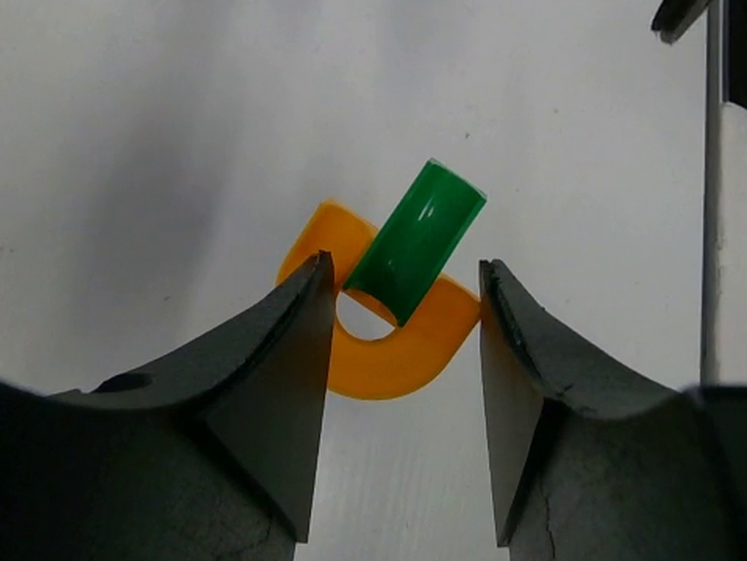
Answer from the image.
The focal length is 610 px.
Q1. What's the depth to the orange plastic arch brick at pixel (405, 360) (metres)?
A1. 0.147

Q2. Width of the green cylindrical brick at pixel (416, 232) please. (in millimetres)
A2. 15

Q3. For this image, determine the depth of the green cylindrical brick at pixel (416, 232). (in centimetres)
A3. 13.1

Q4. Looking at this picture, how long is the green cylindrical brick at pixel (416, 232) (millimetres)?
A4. 32

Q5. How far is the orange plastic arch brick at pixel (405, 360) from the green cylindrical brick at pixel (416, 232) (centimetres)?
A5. 3.6

